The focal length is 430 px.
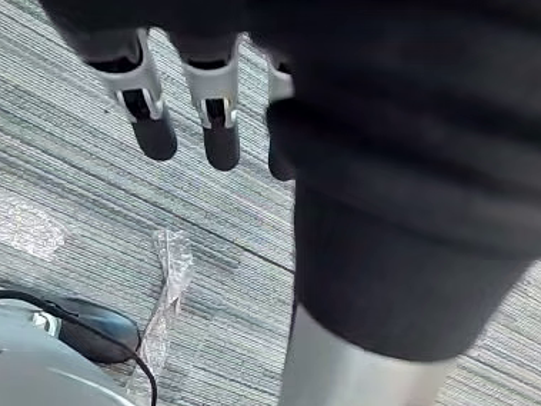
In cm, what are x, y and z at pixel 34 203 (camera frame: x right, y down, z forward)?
(-28.4, 0.3, 53.6)

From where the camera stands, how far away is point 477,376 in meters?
0.692

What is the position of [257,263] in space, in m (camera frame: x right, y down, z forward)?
(-0.018, 0.087, 0.607)

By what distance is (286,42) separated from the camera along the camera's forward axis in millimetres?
57

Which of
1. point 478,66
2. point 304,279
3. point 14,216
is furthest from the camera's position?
point 14,216

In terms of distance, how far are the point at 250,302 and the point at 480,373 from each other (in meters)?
0.421

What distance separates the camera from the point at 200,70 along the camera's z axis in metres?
0.161

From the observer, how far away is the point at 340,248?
0.063 meters

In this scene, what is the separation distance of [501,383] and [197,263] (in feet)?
1.839

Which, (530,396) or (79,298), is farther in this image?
(530,396)

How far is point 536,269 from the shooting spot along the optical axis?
74.7cm

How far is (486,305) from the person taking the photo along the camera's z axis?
0.066 metres

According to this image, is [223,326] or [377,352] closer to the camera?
[377,352]

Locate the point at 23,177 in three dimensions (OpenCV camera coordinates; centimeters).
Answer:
(-29.6, -2.8, 53.6)

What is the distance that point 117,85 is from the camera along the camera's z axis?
15.0 cm

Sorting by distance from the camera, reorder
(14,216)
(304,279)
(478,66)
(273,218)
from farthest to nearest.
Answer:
1. (273,218)
2. (14,216)
3. (304,279)
4. (478,66)

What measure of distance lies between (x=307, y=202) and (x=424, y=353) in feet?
0.102

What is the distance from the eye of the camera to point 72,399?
0.501 ft

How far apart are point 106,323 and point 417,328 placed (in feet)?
1.779

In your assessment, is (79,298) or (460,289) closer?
(460,289)

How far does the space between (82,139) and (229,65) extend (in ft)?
1.491

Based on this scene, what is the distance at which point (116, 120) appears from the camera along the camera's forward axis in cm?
57.4

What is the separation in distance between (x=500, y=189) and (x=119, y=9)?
71 mm
